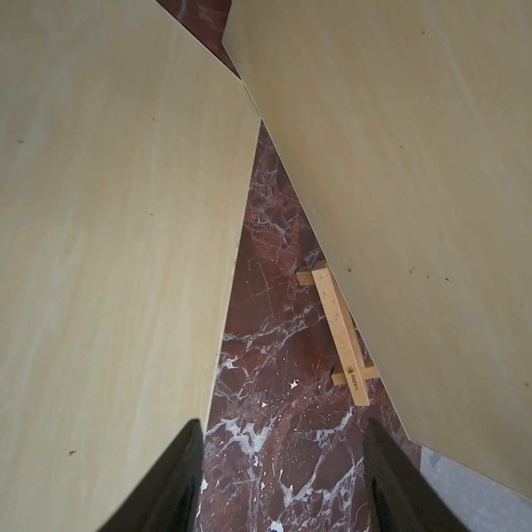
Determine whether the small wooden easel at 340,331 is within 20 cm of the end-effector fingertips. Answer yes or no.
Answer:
no
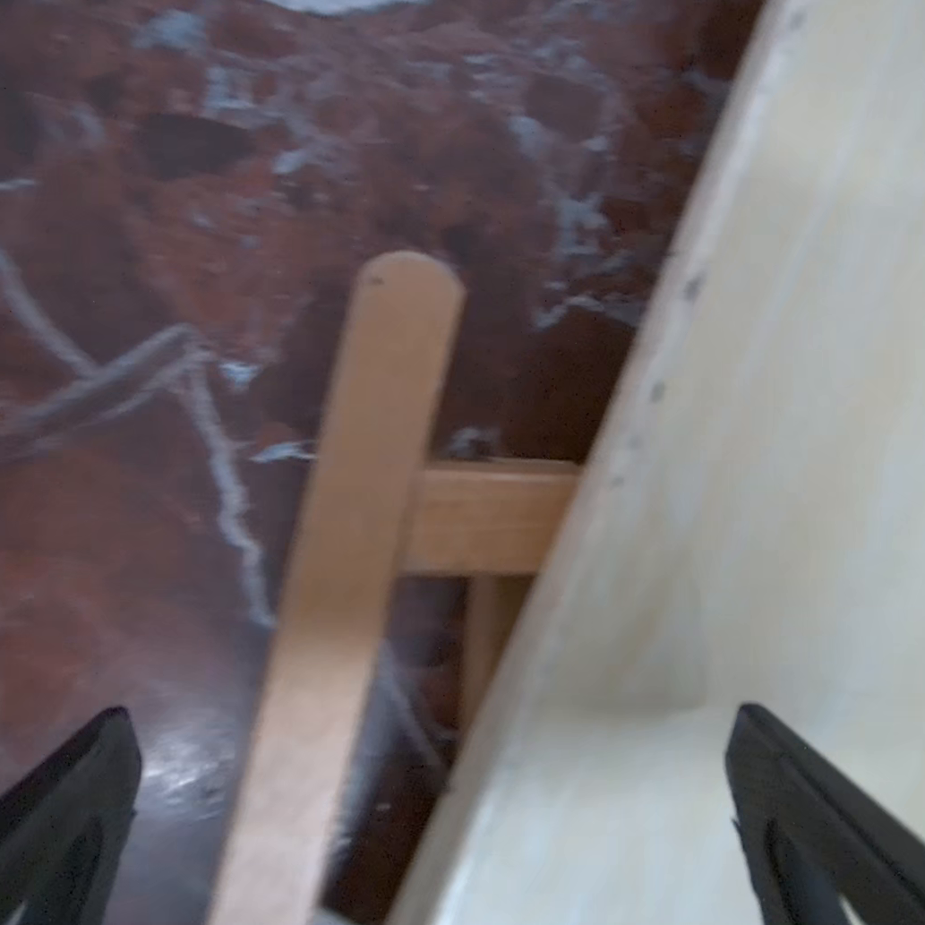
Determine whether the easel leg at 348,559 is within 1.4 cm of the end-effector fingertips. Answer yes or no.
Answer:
no
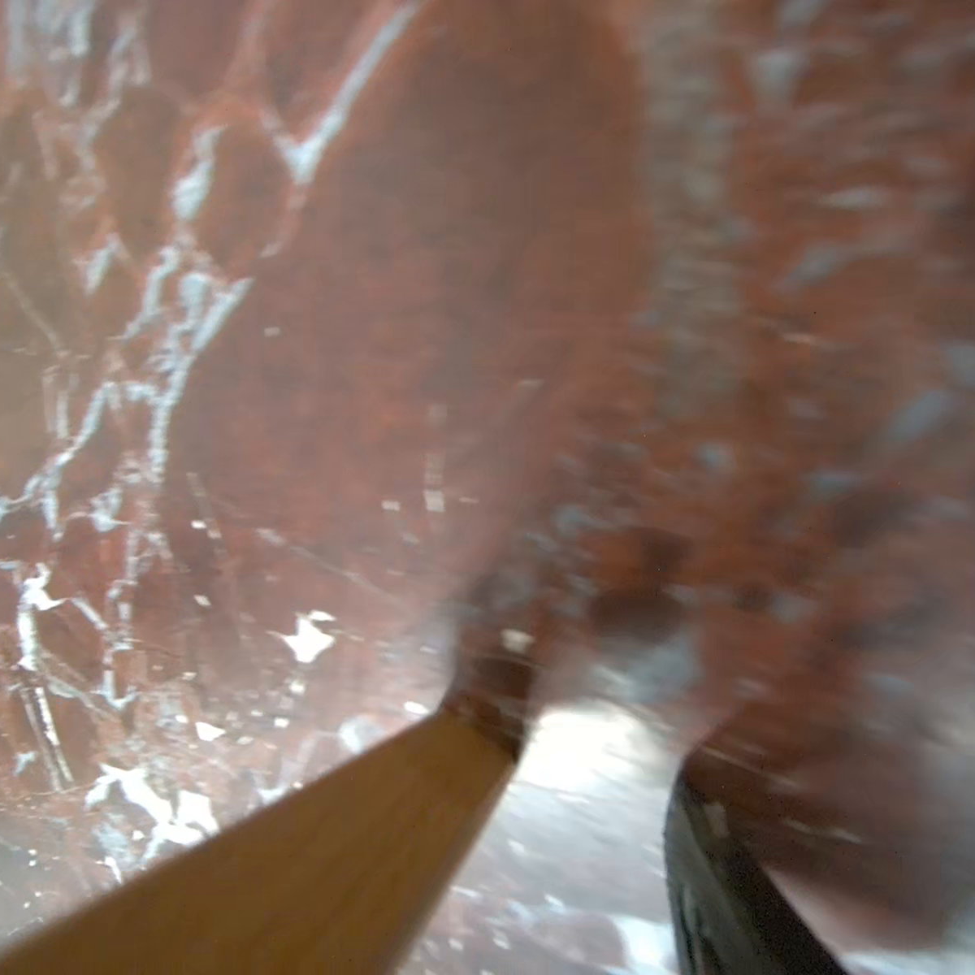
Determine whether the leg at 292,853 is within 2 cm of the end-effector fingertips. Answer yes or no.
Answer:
no
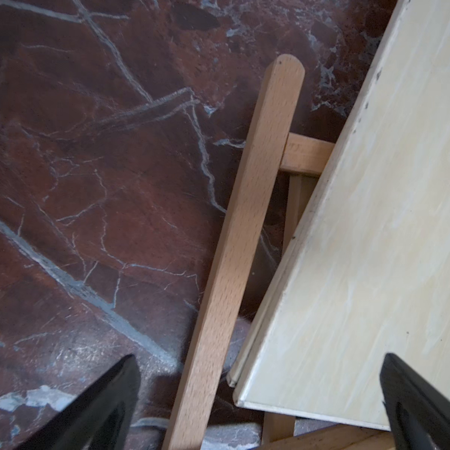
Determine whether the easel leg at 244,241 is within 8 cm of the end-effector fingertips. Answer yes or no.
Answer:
yes
